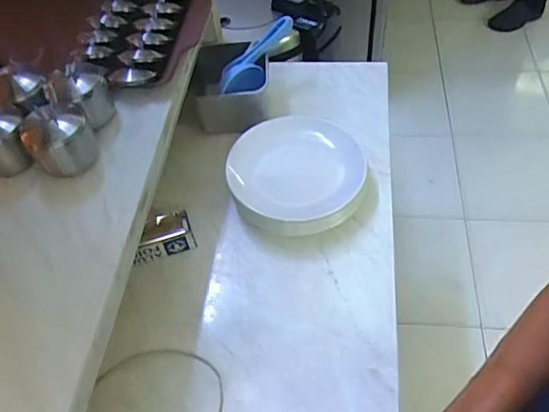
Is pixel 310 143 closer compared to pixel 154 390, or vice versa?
pixel 154 390

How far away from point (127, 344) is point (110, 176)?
0.247 meters

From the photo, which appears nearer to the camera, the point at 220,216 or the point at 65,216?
the point at 65,216

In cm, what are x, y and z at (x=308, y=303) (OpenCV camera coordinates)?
(5.3, 14.9, 77.1)

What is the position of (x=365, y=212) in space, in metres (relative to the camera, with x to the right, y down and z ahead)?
(0.154, 0.010, 0.851)

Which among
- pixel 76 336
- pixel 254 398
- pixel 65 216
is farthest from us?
pixel 254 398

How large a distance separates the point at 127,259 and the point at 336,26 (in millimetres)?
800

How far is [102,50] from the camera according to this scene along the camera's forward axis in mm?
787

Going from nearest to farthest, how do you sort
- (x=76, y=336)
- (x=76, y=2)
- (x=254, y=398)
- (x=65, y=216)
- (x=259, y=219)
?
(x=76, y=336)
(x=65, y=216)
(x=254, y=398)
(x=259, y=219)
(x=76, y=2)

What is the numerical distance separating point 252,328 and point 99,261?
0.261m

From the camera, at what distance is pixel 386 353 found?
0.718m

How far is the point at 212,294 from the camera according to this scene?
789 mm

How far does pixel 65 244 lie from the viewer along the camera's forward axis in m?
0.603

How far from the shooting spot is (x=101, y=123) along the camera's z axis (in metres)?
0.699

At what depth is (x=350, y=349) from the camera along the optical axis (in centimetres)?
72.5

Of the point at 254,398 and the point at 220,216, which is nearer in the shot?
the point at 254,398

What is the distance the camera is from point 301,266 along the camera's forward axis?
2.650 feet

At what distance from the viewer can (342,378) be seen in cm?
70.8

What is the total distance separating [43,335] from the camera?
546mm

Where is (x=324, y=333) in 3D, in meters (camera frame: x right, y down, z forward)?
(0.073, 0.188, 0.740)

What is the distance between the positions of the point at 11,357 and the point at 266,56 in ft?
2.226

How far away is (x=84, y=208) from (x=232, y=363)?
11.81 inches

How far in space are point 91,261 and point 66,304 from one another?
0.054 meters
